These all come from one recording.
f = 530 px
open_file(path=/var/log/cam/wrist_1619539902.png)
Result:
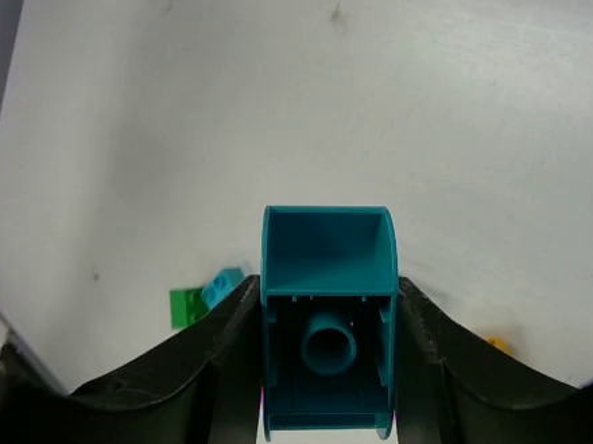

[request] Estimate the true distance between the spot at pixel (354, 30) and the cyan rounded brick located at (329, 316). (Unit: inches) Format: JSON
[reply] {"answer_in": 10.9}
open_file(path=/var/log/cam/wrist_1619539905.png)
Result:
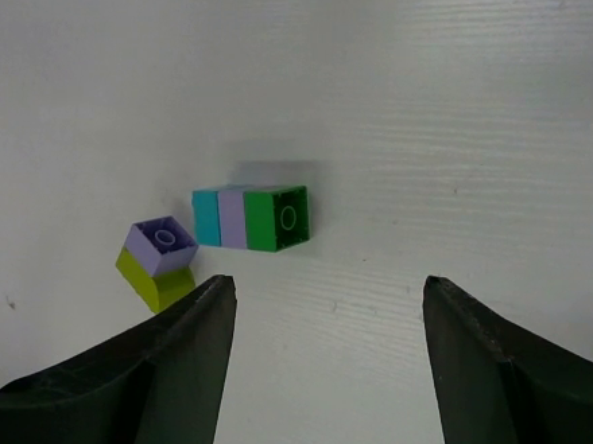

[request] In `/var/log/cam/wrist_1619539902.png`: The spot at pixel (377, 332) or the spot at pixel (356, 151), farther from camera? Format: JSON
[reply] {"answer": "spot at pixel (356, 151)"}
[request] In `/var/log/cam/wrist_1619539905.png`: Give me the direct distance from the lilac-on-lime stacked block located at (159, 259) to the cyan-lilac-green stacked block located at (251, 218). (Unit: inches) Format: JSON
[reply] {"answer_in": 3.3}
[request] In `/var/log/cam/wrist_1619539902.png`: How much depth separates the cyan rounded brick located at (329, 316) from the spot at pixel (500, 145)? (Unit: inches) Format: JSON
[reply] {"answer_in": 6.6}
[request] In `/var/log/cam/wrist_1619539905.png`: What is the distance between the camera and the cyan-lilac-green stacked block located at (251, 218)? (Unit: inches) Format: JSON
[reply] {"answer_in": 11.1}
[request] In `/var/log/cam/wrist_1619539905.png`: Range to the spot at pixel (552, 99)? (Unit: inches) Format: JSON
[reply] {"answer_in": 8.4}
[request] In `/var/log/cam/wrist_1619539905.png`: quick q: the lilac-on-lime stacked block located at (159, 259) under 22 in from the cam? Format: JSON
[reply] {"answer": true}
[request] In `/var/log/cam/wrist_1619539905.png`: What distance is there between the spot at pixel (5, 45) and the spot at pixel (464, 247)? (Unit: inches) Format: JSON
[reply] {"answer_in": 16.1}
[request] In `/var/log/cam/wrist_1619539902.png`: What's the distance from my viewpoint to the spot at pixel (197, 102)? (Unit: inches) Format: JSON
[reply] {"answer_in": 18.0}
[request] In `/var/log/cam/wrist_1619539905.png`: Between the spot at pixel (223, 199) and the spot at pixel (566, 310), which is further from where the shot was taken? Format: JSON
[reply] {"answer": "spot at pixel (223, 199)"}
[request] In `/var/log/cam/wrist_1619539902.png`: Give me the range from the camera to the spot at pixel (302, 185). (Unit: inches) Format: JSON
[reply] {"answer_in": 15.2}
